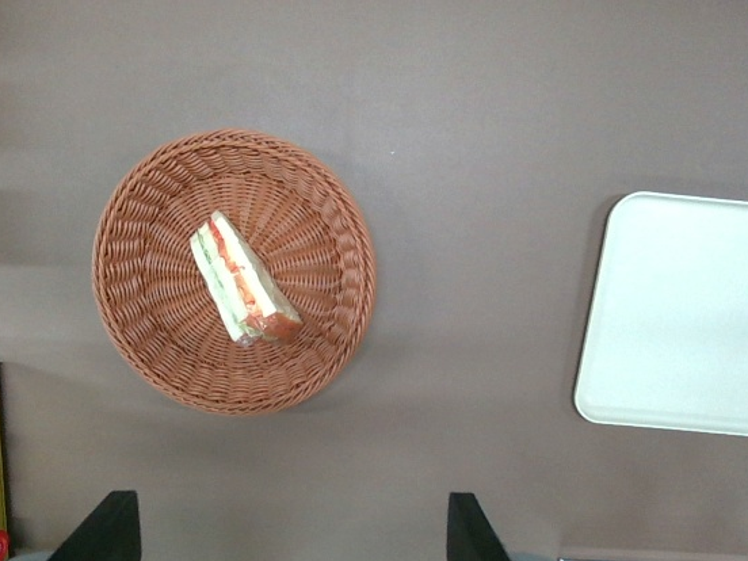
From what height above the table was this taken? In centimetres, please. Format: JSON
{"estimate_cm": 59.2}
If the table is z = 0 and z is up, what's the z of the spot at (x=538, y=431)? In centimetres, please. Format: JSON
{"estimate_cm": 0.0}
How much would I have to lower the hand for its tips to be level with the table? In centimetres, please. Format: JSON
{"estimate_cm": 44.3}
